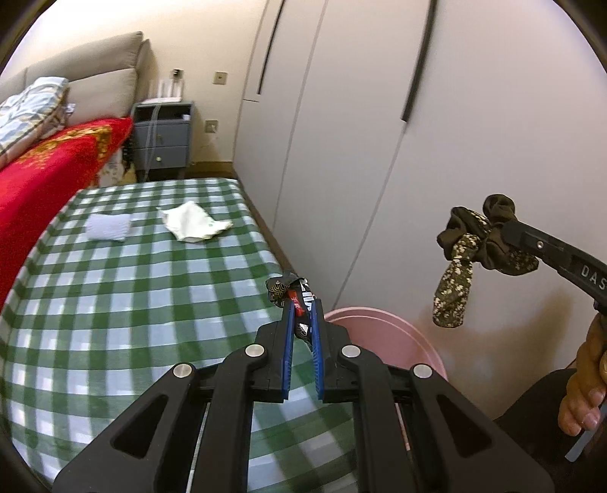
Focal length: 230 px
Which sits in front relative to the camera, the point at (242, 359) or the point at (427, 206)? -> the point at (242, 359)
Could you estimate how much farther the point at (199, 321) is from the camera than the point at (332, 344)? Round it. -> 17 cm
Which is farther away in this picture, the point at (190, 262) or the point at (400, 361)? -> the point at (400, 361)
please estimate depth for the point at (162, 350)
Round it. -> 20 cm
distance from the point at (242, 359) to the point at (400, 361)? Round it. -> 40 cm
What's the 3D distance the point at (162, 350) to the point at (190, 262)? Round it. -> 15 cm
